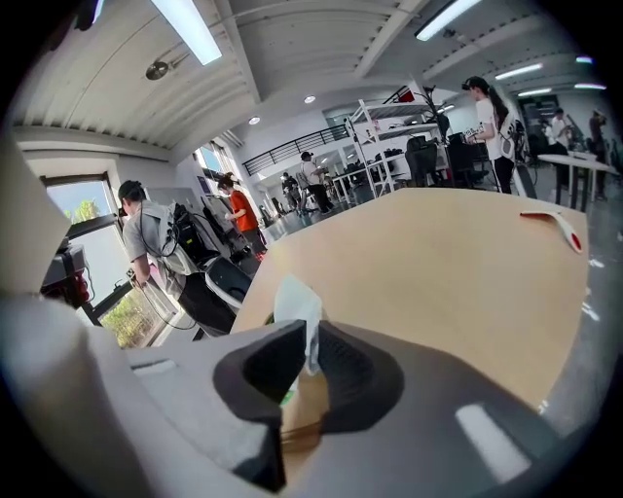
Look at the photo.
* **spatial distance point (436, 177) to the tissue seen at (295, 297) (m):** 2.44
* **depth to point (246, 205) (m):** 1.86
* **point (252, 219) depth estimate (m):** 1.91
* **which farther the tissue seen at (295, 297) or point (262, 316):** point (262, 316)
